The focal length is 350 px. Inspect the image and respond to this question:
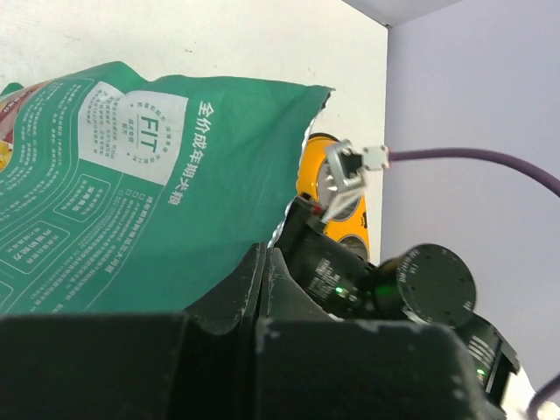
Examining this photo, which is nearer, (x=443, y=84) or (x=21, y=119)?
(x=21, y=119)

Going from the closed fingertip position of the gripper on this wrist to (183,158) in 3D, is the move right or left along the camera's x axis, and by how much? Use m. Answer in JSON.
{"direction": "left", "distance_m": 0.047}

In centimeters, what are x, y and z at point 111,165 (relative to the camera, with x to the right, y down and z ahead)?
(-9.9, -2.9, 20.4)

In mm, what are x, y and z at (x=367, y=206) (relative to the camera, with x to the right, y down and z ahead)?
(214, -17, 821)

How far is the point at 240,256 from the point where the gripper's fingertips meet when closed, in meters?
0.012

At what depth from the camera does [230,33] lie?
0.542 metres

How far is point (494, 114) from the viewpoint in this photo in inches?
27.95

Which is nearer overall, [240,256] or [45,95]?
[240,256]

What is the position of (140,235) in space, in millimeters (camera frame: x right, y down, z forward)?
(-69, 11, 173)

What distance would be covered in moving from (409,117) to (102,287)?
2.764 ft

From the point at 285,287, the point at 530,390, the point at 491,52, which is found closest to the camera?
the point at 285,287

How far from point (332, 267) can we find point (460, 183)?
24.40 inches

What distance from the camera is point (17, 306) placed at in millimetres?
157

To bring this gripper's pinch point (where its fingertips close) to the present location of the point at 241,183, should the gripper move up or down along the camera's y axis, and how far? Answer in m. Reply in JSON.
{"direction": "up", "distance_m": 0.032}

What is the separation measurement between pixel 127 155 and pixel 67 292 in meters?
0.083

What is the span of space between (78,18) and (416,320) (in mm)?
481

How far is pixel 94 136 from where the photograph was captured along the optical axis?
0.209 metres

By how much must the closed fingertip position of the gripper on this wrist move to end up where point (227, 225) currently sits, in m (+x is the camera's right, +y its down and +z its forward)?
(-0.018, -0.012, 0.011)

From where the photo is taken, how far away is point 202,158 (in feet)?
0.598

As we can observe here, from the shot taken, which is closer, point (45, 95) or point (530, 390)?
point (45, 95)

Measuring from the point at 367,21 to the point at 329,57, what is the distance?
17.4cm

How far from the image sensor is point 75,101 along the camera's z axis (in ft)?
0.701

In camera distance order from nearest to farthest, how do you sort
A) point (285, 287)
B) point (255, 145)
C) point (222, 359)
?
1. point (222, 359)
2. point (285, 287)
3. point (255, 145)

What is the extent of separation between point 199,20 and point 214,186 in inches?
17.30

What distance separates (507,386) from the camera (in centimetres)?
27.8

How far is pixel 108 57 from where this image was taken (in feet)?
1.405

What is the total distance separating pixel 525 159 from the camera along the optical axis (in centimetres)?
67.3
